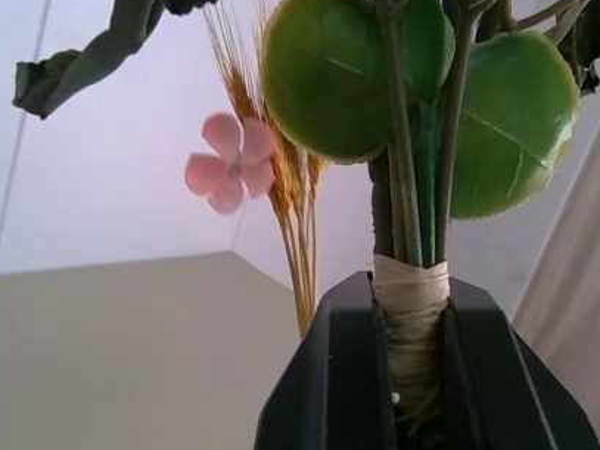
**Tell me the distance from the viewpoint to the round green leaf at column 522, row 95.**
around 0.084 m

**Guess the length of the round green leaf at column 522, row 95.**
around 0.026 m

